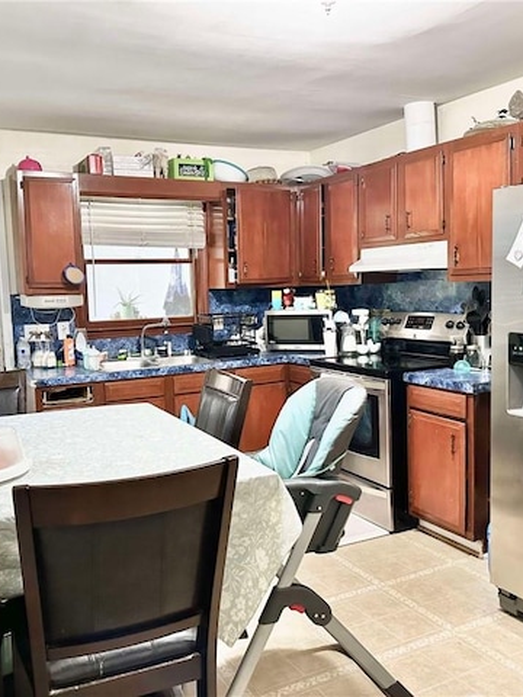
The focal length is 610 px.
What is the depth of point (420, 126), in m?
3.857
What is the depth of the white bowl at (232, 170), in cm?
472.7
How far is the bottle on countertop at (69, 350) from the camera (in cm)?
430.1
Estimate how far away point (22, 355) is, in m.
4.293
